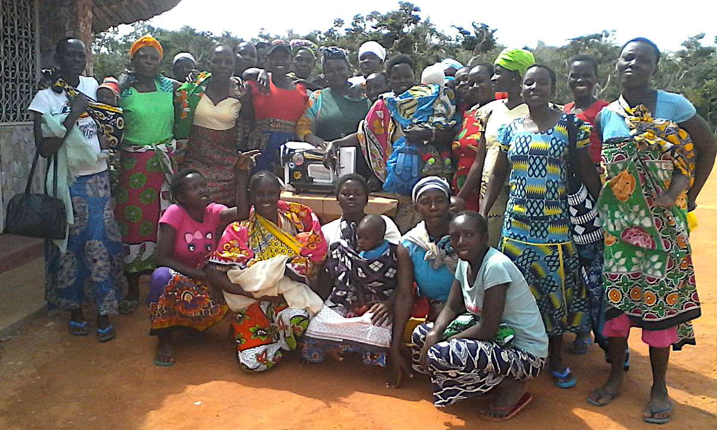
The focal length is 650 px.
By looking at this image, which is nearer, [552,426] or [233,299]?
[552,426]

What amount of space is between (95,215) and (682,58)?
33009 mm

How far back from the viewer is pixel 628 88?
3.24m

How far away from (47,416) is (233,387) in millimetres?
935

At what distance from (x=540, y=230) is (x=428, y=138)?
1.22 meters

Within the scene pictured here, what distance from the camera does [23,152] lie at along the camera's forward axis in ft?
20.1

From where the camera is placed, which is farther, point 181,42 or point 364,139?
point 181,42

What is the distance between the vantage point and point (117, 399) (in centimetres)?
344

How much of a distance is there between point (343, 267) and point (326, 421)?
972 millimetres

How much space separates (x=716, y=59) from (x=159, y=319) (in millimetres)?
32431

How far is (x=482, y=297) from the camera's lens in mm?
3273

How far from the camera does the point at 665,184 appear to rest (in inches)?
126

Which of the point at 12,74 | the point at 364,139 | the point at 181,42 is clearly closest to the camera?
the point at 364,139

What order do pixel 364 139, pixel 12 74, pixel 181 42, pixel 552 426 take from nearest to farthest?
pixel 552 426
pixel 364 139
pixel 12 74
pixel 181 42

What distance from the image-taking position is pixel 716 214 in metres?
10.1

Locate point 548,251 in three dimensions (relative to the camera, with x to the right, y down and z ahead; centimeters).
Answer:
(103, 20, 351)

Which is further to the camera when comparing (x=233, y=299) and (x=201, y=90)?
(x=201, y=90)

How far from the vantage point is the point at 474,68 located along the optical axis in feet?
14.7

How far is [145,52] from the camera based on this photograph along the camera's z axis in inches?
178

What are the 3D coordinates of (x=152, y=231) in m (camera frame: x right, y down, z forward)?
(-1.53, 0.12, 4.79)

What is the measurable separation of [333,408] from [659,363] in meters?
1.70

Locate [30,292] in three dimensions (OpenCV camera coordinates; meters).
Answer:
(-2.50, 0.59, 4.94)

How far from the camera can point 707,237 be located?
27.2 ft
